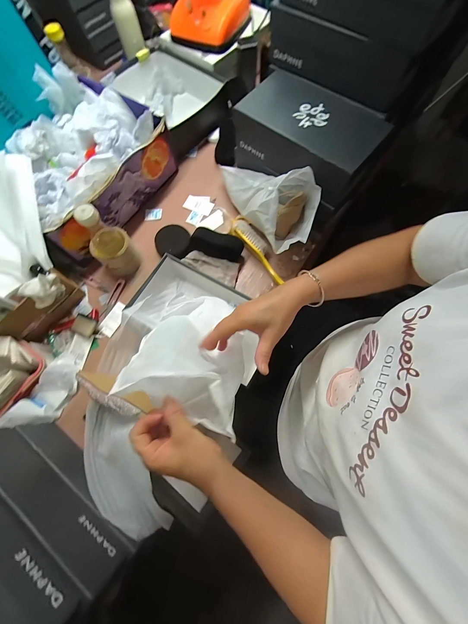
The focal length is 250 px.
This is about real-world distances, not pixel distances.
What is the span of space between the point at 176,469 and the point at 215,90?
95.4 cm

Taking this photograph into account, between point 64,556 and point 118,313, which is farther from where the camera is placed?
point 118,313

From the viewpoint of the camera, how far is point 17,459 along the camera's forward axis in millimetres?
389

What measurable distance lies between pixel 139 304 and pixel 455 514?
0.517 metres

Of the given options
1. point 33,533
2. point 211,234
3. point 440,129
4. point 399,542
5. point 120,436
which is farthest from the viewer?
point 440,129

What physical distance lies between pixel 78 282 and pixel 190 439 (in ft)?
1.715

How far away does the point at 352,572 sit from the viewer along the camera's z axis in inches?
9.41

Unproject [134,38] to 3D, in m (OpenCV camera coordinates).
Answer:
(-0.292, -0.800, 0.738)

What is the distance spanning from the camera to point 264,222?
0.548 meters

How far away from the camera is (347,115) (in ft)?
1.667

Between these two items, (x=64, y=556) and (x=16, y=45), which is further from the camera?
(x=16, y=45)

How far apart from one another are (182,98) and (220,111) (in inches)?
6.74

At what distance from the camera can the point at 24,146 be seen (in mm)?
553

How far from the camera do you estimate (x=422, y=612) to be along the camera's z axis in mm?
163

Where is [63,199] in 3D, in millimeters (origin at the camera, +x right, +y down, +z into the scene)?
(-390, -258, 577)

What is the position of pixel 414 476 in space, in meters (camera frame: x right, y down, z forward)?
(0.140, 0.128, 0.196)

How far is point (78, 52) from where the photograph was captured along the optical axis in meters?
0.842

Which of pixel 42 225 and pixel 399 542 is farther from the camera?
pixel 42 225

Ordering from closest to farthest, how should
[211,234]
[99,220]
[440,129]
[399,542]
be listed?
1. [399,542]
2. [99,220]
3. [211,234]
4. [440,129]

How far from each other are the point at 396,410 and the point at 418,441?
0.113 feet

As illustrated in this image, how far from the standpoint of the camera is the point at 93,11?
0.719 meters

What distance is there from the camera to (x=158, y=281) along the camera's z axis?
56.2cm

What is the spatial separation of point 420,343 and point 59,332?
67.9 cm
